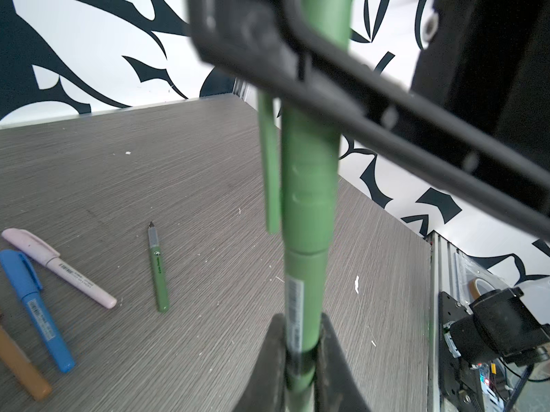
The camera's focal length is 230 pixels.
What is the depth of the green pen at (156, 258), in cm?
31.2
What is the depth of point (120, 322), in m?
0.249
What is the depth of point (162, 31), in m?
0.485
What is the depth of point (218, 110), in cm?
63.3
